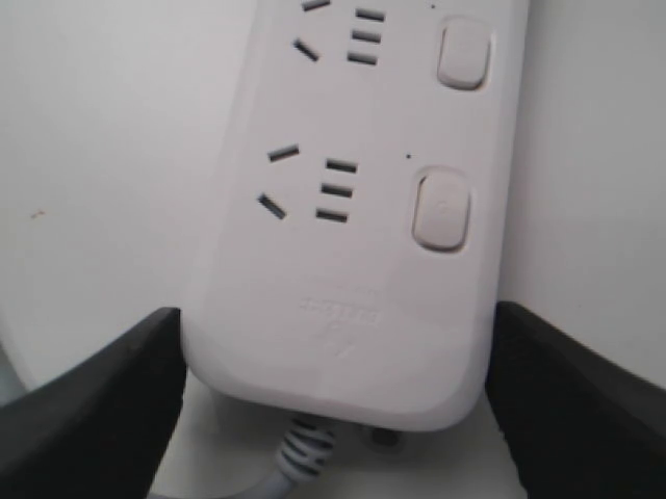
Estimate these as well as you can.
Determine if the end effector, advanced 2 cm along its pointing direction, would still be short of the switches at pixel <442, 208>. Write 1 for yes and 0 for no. 0
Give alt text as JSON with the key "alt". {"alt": "A white electrical unit with slots and buttons on a pale surface, between two dark gripper fingers."}
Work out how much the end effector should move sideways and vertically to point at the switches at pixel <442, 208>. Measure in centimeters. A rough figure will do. 2 cm right and 3 cm up.
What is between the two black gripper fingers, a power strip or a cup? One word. Strip
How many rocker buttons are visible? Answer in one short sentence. There are two rocker buttons visible.
